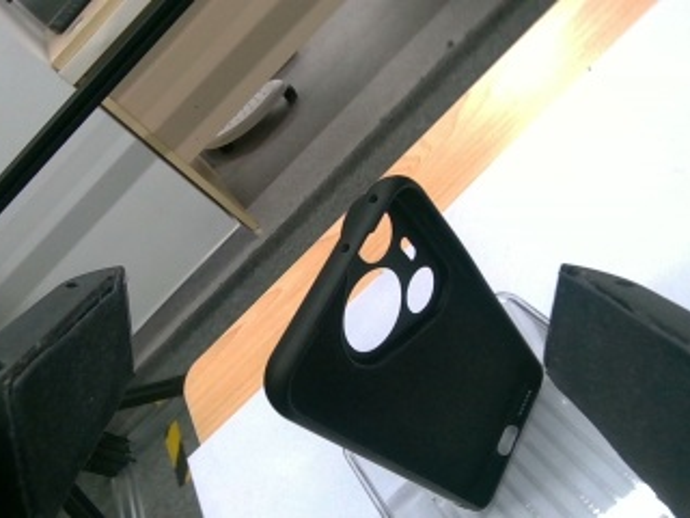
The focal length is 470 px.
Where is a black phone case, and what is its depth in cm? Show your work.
Location: (408, 350)
Endpoints: (365, 455), (471, 258)
Size in the image = √((471 − 365)² + (455 − 258)²) = 224 px
True size ≈ 7.8 cm
Depth = focal length × true size ÷ size in the image = 470 × 7.8 ÷ 224 = 16.4 cm
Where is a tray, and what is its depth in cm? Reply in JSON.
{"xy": [574, 486], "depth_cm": 20.9}
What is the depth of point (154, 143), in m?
1.250
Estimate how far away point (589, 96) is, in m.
0.310
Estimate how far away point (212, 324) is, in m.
1.445
